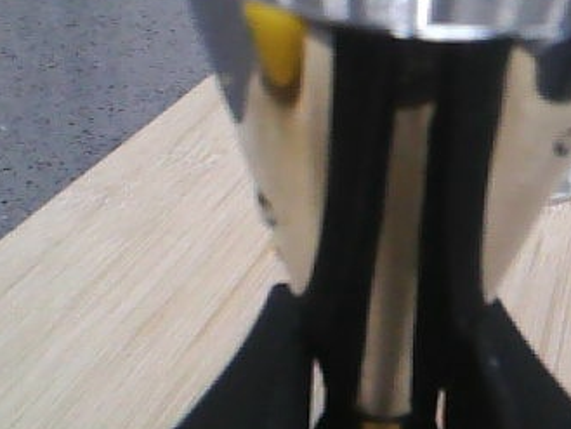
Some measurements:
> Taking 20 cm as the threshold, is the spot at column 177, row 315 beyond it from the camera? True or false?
True
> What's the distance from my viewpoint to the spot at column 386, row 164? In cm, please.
7.0 cm
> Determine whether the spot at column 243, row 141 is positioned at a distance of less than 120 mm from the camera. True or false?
True
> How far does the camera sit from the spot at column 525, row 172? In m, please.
0.073 m
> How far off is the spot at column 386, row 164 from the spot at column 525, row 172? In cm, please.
1.3 cm
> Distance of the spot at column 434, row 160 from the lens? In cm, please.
6.9 cm
